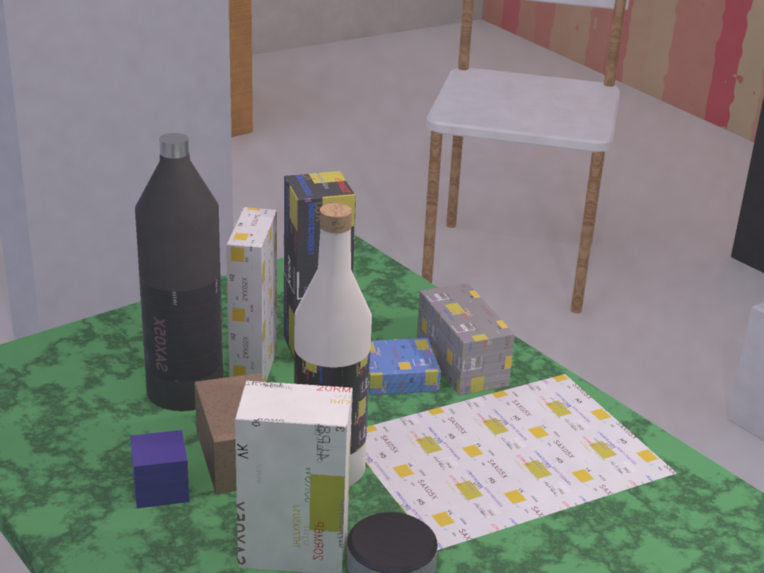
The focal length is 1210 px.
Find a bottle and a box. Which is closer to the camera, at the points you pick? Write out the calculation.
Bottle: at (337, 329), depth ≈ 116.1 cm
Box: at (252, 293), depth ≈ 133.5 cm
Compare the depths: 116.1 < 133.5
Closer to the camera: bottle
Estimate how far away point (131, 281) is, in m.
2.744
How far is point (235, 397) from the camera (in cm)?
127.2
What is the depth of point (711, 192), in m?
3.677
